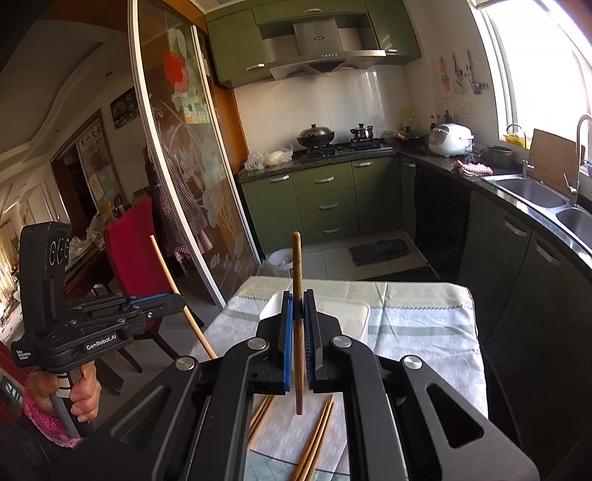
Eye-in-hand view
Operator: From where this photo was taken, how far away is the tray at x=348, y=311? Report lengths in centimeters. Reply in plain English.
Robot: From the viewpoint of this photo, the tray at x=348, y=311 is 28.5 centimeters away.
Operator: how far is the dark brown chopstick at x=297, y=281 from the tray at x=348, y=311 in real life
Report lengths in centimeters. Reply in plain English.
Robot: The estimated distance from the dark brown chopstick at x=297, y=281 to the tray at x=348, y=311 is 18.0 centimeters.
Operator: hey which is further back, point x=483, y=292 or point x=277, y=246
Reply in plain English.
Robot: Of the pair point x=483, y=292 and point x=277, y=246, the one farther out is point x=277, y=246.
